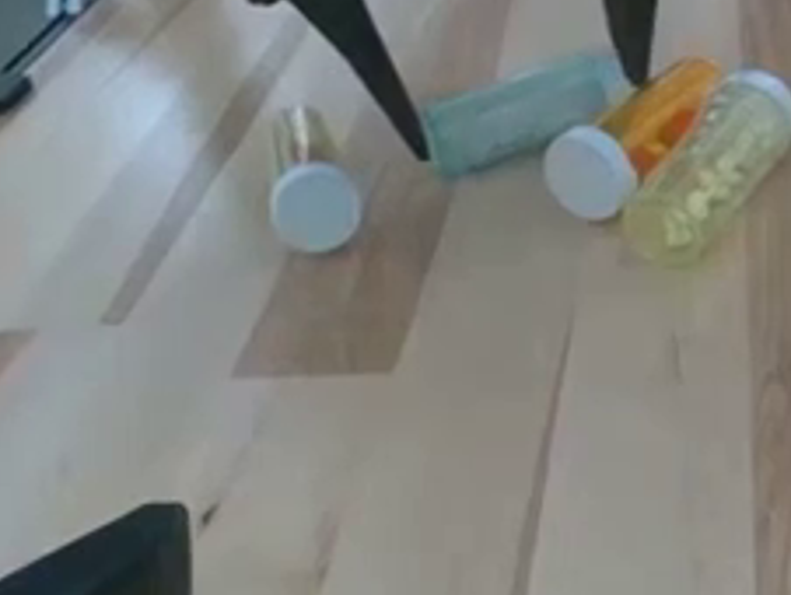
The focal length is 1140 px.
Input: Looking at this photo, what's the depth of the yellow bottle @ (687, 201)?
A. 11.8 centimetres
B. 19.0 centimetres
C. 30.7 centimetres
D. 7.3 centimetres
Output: C
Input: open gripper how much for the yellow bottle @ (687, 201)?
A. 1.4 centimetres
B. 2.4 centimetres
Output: B
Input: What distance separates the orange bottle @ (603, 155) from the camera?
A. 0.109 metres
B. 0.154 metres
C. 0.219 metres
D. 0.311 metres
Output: D
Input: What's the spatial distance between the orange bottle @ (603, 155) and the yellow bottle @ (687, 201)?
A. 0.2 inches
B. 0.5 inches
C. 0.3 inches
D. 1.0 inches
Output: D
